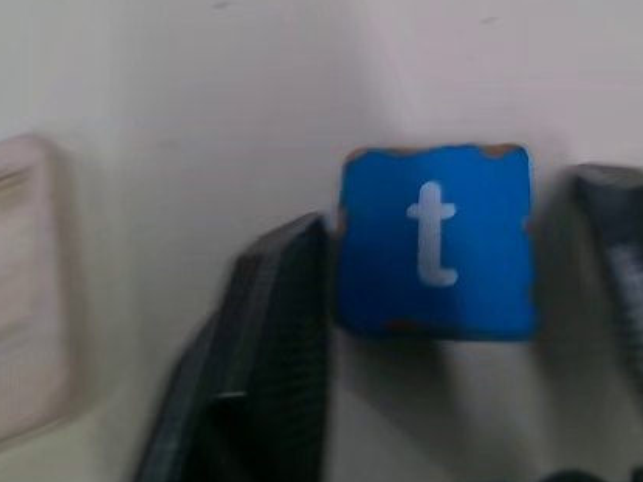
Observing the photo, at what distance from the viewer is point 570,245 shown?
0.10 metres

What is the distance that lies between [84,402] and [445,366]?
0.202 feet

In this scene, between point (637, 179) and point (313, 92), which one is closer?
point (637, 179)

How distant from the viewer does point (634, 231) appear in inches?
2.96

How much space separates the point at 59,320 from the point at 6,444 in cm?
2.1

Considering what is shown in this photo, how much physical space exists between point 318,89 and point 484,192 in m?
0.04

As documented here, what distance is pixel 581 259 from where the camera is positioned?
0.10 metres

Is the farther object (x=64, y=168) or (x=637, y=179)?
(x=64, y=168)

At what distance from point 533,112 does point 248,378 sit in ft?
0.24

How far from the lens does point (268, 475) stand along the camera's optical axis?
0.07 m

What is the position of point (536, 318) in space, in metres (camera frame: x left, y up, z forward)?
(-0.034, -0.012, 0.095)

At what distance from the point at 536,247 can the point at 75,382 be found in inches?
3.25

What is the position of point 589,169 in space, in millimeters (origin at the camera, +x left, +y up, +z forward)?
(-45, 12, 98)

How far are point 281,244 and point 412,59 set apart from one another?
0.05 meters

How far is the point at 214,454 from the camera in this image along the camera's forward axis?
6.7 cm

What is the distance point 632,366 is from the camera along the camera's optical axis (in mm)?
78

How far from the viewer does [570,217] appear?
0.10 metres

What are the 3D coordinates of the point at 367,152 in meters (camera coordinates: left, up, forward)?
(-0.008, 0.015, 0.101)

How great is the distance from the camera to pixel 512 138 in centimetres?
10.9

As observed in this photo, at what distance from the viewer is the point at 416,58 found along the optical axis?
11.8 cm
